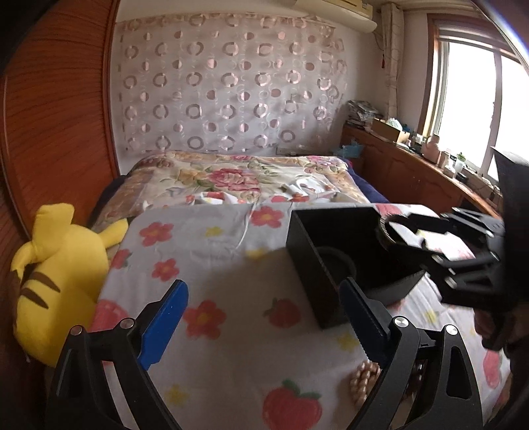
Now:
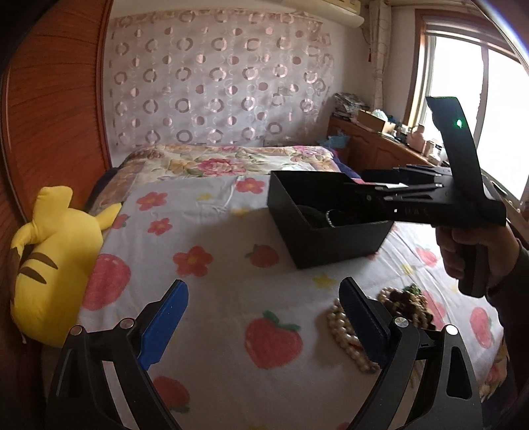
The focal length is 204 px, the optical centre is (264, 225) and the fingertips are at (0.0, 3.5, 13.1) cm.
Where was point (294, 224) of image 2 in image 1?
[316, 275]
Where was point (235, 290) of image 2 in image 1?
[252, 356]
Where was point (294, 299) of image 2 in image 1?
[316, 364]
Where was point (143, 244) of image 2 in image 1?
[147, 293]
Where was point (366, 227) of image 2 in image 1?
[396, 283]
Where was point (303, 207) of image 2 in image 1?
[325, 248]
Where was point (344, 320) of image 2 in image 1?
[366, 386]
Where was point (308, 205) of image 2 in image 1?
[331, 246]
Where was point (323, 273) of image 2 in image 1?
[347, 333]
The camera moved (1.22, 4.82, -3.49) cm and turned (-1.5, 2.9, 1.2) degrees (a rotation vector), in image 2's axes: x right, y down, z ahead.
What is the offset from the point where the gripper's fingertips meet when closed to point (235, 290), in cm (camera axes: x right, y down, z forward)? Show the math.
In image 1: (252, 356)
Lens distortion: too large to triangulate
Estimated depth ≈ 18.8 cm
Right of the camera ≈ -2.7 cm
Down from the camera ≈ 6.3 cm
Offset = (right, down, depth) - fingertips = (-2.7, 6.3, 18.8) - (0.0, 3.5, 13.1) = (-2.7, 2.8, 5.7) cm
Would the fingertips close on that exact spot? no
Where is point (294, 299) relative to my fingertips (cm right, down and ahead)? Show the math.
In image 1: (316, 364)
Lens distortion: too large to triangulate
Estimated depth ≈ 18.6 cm
Right of the camera ≈ 3.0 cm
Down from the camera ≈ 7.1 cm
Offset = (right, down, depth) - fingertips = (3.0, 7.1, 18.6) - (0.0, 3.5, 13.1) = (3.0, 3.6, 5.5) cm
Would the fingertips close on that exact spot? no
